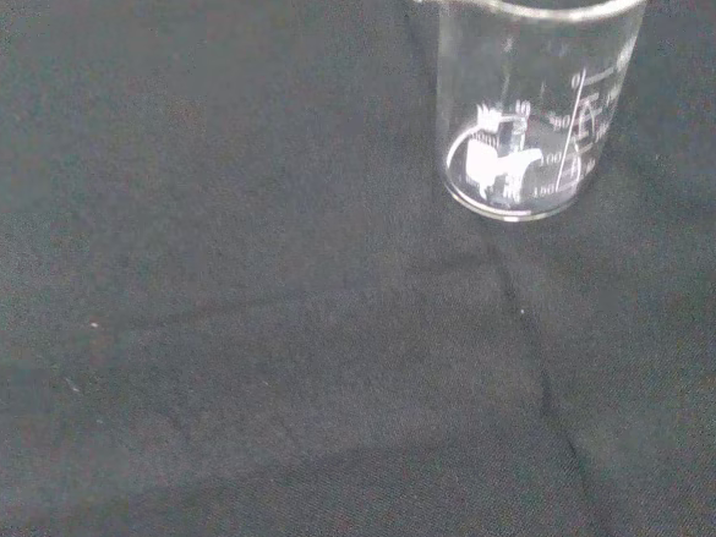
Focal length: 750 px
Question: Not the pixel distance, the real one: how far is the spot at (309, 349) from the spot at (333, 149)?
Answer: around 9.7 cm

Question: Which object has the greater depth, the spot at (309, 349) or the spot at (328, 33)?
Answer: the spot at (328, 33)

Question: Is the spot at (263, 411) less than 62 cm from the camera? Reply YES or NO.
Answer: YES

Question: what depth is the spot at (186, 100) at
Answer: around 34.9 cm

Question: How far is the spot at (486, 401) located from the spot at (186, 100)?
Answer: around 19.9 cm

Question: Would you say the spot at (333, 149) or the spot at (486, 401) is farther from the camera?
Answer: the spot at (333, 149)

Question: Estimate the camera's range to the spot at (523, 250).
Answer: around 28.3 cm

